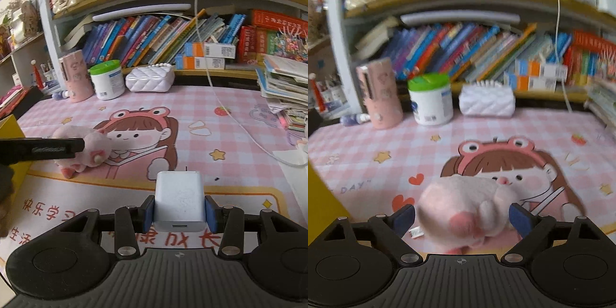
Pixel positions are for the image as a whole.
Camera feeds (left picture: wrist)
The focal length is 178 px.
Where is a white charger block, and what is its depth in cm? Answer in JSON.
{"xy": [178, 196], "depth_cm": 13.1}
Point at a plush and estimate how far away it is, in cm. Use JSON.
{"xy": [94, 147], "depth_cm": 23.9}
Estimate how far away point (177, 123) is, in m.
0.349
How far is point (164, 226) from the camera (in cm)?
12.5
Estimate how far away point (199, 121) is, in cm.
35.1
